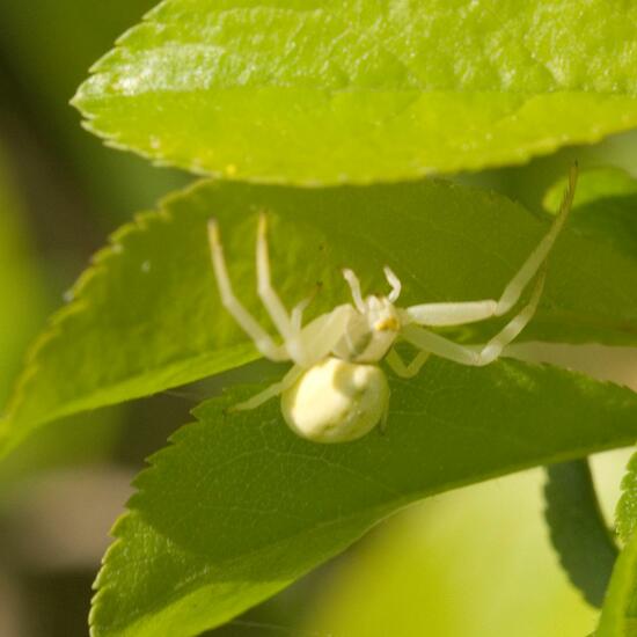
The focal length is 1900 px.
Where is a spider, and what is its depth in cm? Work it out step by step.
Position in the image: (368, 339)
Edge pixels: (236, 405), (539, 298)
Span in the image = √((539 - 236)² + (405 - 298)²) = 321 px
Real span ≈ 1.7 cm
Depth = focal length · real span / span in the image = 1900 · 1.7 / 321 = 10.1 cm
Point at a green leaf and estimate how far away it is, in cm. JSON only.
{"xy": [579, 528], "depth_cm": 11.6}
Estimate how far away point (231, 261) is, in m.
0.087
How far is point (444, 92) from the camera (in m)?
0.090
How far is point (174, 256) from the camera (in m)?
0.086
